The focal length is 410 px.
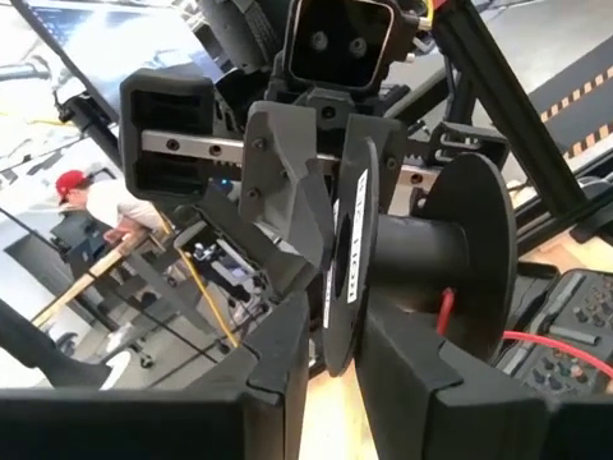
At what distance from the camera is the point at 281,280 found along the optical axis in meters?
0.559

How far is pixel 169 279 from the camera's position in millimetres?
2811

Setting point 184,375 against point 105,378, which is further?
point 184,375

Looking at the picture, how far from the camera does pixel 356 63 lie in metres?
0.197

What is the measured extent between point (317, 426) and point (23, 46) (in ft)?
14.578

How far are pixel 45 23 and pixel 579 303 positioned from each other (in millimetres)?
956

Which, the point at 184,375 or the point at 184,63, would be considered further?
the point at 184,375

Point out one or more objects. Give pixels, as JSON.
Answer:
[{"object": "person", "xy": [90, 203]}]

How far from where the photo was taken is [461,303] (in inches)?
4.34

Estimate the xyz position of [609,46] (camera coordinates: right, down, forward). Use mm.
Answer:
(1779, -1075, 2455)

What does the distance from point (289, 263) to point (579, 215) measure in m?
0.366

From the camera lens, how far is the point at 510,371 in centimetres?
39.3

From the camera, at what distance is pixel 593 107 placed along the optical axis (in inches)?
81.23

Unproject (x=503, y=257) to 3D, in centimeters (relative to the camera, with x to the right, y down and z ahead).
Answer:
(4.6, 0.6, 9.6)

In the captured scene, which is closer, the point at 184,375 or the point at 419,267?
the point at 419,267

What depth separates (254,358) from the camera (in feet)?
0.216

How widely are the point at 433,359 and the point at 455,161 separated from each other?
0.075 m

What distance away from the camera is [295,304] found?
0.090 metres
